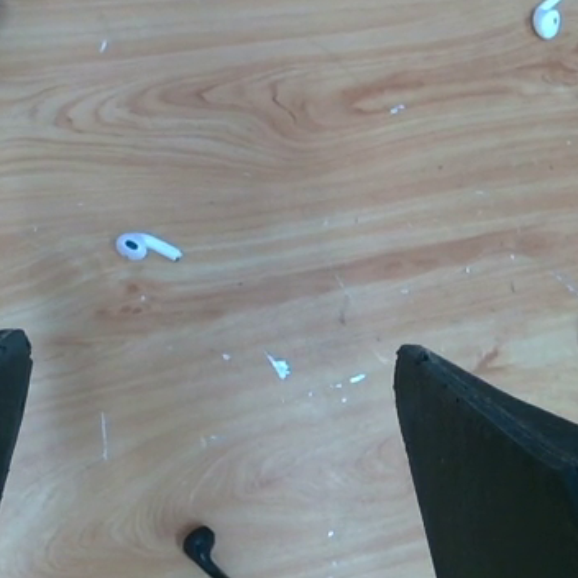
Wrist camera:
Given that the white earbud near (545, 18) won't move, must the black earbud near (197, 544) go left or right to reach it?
right

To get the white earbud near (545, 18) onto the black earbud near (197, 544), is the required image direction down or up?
down

